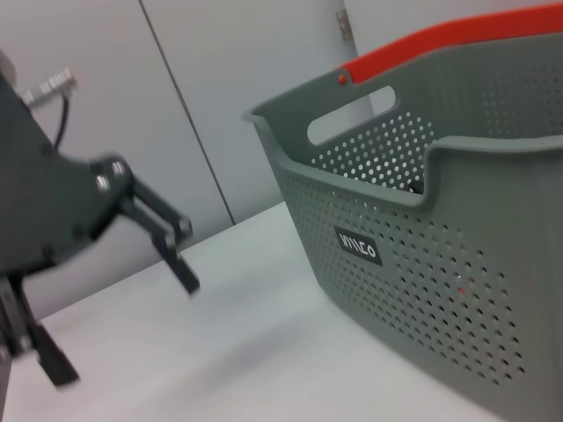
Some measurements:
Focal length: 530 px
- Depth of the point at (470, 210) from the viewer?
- 25.5 centimeters
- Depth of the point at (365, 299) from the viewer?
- 41.9 centimeters
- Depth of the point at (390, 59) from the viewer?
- 54.7 centimeters
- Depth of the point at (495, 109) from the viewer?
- 53.1 centimeters
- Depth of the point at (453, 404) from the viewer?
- 35.9 centimeters
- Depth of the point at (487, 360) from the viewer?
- 30.7 centimeters
